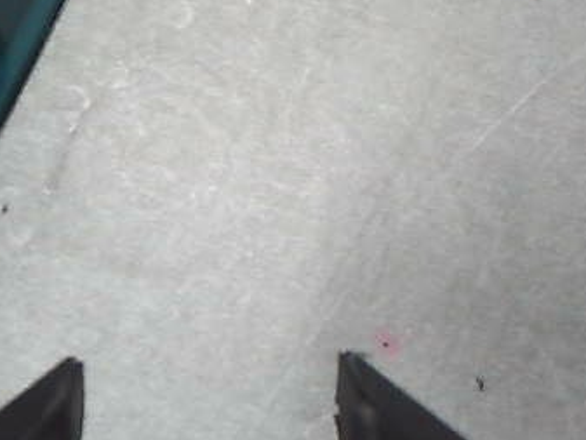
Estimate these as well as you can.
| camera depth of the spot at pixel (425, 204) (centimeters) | 33 |
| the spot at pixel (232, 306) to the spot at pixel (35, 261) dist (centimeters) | 8 |
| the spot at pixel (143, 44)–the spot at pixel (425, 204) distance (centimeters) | 14 |
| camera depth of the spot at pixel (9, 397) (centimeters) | 28 |
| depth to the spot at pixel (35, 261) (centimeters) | 30 |
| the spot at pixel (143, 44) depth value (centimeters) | 34 |
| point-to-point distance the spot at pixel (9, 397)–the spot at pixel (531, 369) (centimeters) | 20 |
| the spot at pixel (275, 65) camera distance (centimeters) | 35 |
